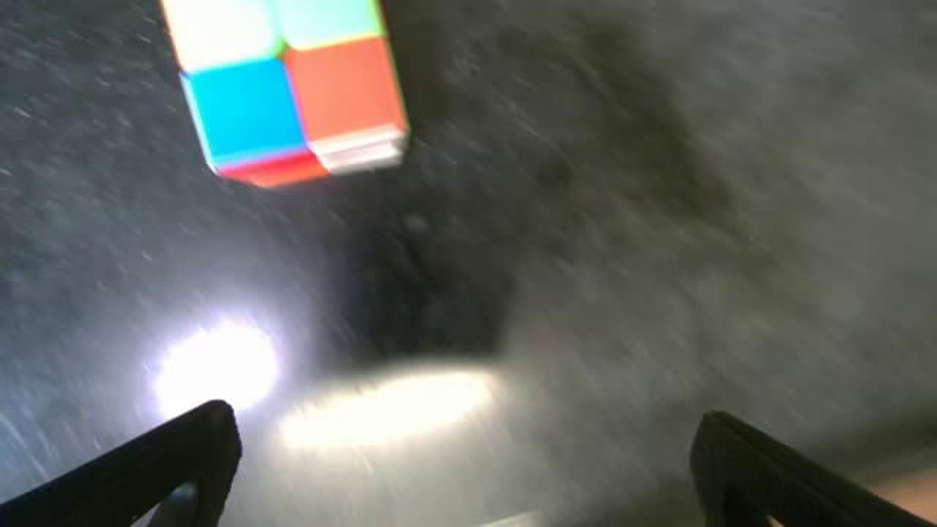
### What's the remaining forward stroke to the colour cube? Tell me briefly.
Still 5.3cm.

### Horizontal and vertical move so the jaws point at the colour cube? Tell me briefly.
You'd go 4.5cm to the left and 5.7cm up.

